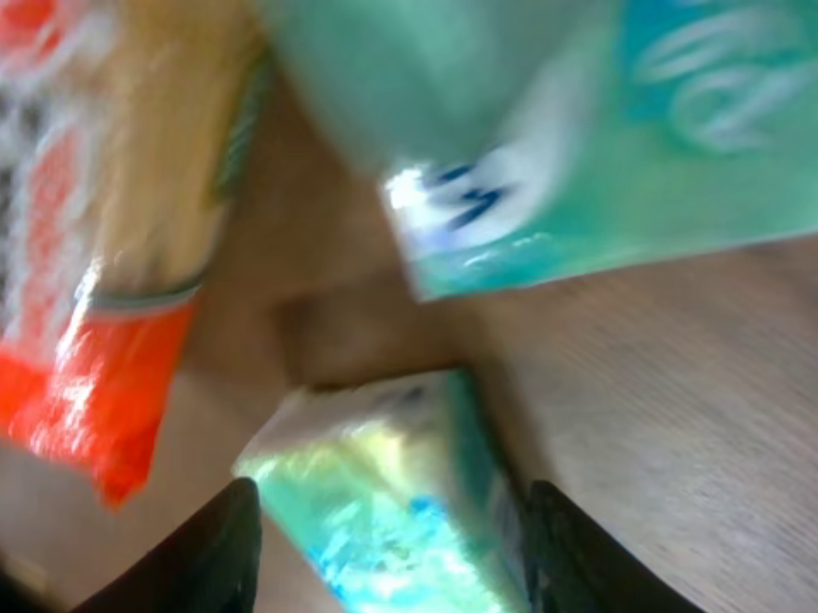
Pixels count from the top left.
* **Vertical end effector aim correction toward the snack bag at (57, 108) (wrist cam):** up
* **TCP lateral offset to the snack bag at (57, 108):** left by 0.050 meters
* **end effector approach distance the snack bag at (57, 108):** 0.016 meters
